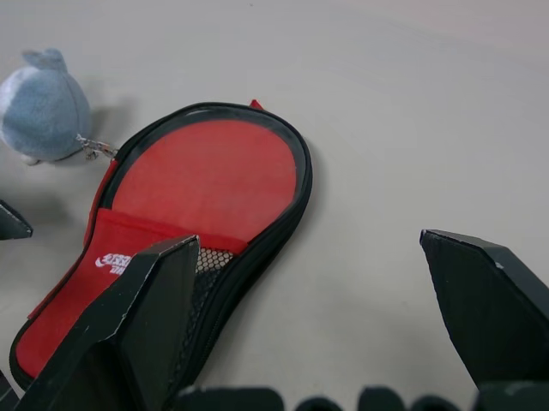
> the depth at the spot at pixel x=300, y=161?
Options: 28.4 centimeters | 117.9 centimeters | 57.9 centimeters
28.4 centimeters
> If I drew a straight line from the spot at pixel x=492, y=315 to the spot at pixel x=300, y=161, how long would it be?
Options: 22.3 centimeters | 45.2 centimeters
22.3 centimeters
> How far into the scene is the spot at pixel x=133, y=212, counting from the camera?
Options: 16.2 centimeters | 26.7 centimeters | 9.9 centimeters
26.7 centimeters
> Let me know the depth of the spot at pixel x=37, y=312.
Options: 22.3 centimeters | 10.5 centimeters | 5.0 centimeters
22.3 centimeters
> Which of the spot at pixel x=492, y=315 and the spot at pixel x=261, y=185 is the camera farther from?
Options: the spot at pixel x=492, y=315 | the spot at pixel x=261, y=185
the spot at pixel x=261, y=185
> The spot at pixel x=162, y=223 — depth?
Options: 13.7 centimeters | 25.8 centimeters | 48.3 centimeters | 7.3 centimeters
25.8 centimeters
> What's the depth of the spot at pixel x=179, y=125 in this frame?
Options: 8.8 centimeters | 4.6 centimeters | 16.9 centimeters | 32.1 centimeters
32.1 centimeters
> How far apart, point to point, are the spot at pixel x=261, y=185 and the spot at pixel x=133, y=212?
Options: 10.3 centimeters | 5.6 centimeters
10.3 centimeters
